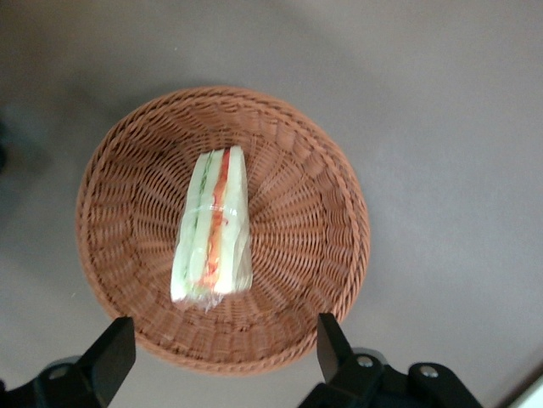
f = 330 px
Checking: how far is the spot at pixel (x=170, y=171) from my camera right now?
About 355 mm
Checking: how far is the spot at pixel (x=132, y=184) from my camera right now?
About 357 mm
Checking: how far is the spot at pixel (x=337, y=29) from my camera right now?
About 329 mm
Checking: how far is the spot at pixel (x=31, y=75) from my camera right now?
About 358 mm
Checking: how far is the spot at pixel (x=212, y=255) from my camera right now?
About 262 mm
